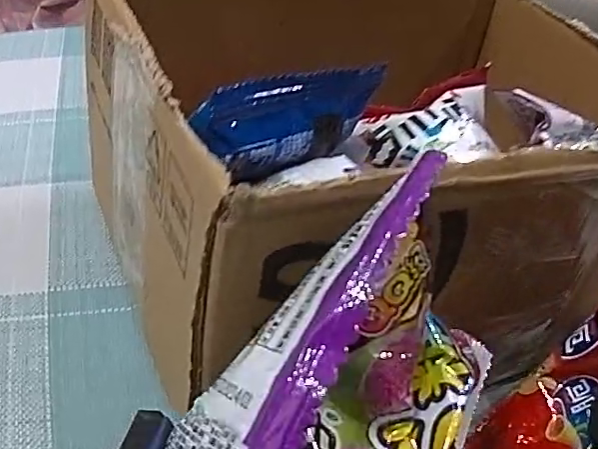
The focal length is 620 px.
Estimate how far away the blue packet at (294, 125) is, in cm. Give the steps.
Real span ≈ 3.5 cm
Endpoints: (281, 75), (304, 162)
Span in the image = √((304 - 281)² + (162 - 75)²) = 90 px
Depth = focal length · real span / span in the image = 620 · 3.5 / 90 = 24.1 cm
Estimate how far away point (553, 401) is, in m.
0.186
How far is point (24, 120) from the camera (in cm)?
39.1
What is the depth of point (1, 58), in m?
0.464
